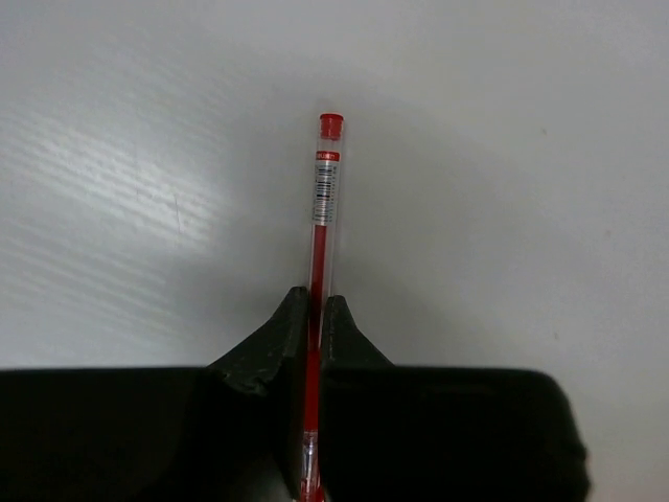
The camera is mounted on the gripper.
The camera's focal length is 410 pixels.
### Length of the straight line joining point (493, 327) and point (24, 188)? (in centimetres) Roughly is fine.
~18 centimeters.

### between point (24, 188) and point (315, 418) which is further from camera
Point (24, 188).

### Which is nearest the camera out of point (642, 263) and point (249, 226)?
Point (249, 226).

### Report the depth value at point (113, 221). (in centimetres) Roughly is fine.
~14 centimeters.

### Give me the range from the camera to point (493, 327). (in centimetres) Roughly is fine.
~17 centimeters.

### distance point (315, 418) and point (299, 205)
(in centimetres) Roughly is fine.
~11 centimeters.

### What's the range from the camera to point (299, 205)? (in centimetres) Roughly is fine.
~15 centimeters.

